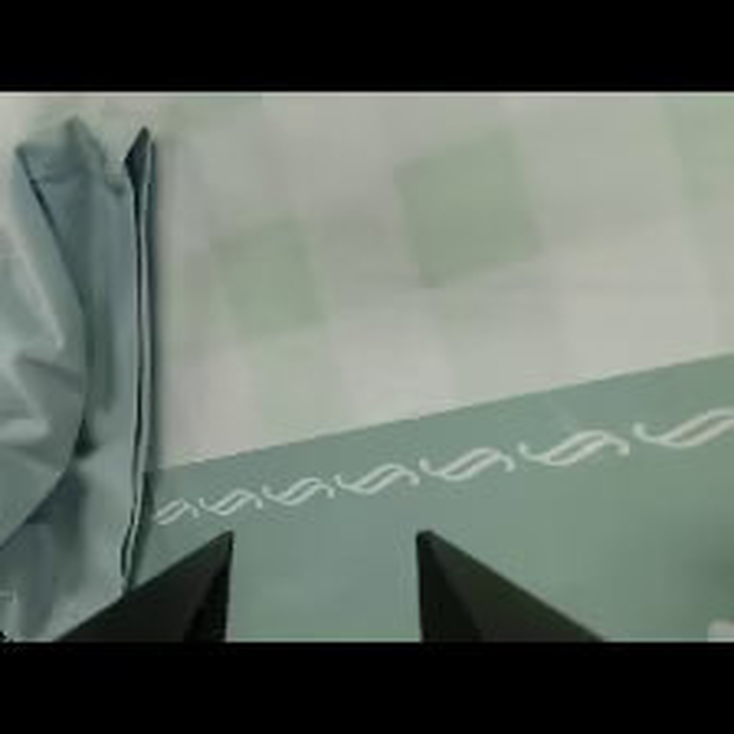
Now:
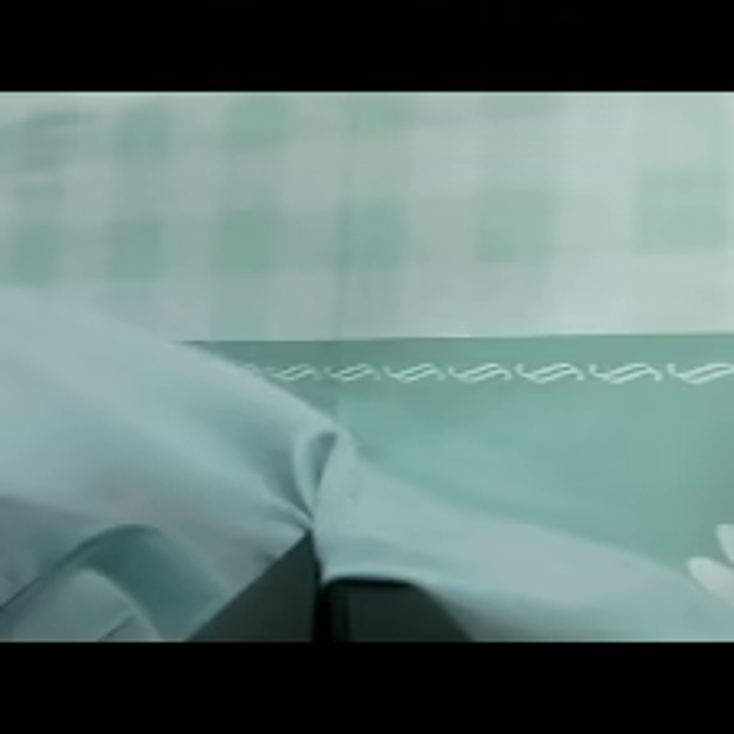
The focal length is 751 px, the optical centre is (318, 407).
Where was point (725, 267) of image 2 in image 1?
[568, 292]
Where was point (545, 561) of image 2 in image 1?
out of view
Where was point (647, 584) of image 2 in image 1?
out of view
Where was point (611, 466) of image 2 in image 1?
hidden
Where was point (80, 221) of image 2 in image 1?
out of view
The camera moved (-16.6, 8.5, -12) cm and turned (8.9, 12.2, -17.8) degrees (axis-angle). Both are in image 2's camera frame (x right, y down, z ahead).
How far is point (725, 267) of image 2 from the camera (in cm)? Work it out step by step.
In image 1: (568, 292)
Lens distortion: small
Without the rotation = (568, 292) rotated by (-8.9, -12.2, 17.8) degrees = (405, 464)
Disparity in x = 405 - 725 = -320 px
Pixels from centre = 405 - 318 = 87 px
Depth = (focal length × move right - pixels from centre × move ahead) / disparity = (751 × (-16.6) - 87 × (-12)) / (-320) = (-12466.6 - (-1044)) / (-320) = -11422.6 / (-320) = 35.7 cm
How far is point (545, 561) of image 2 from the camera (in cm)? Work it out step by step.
In image 1: out of view, so can't triangulate
Depth by eye ≈ 37.2 cm
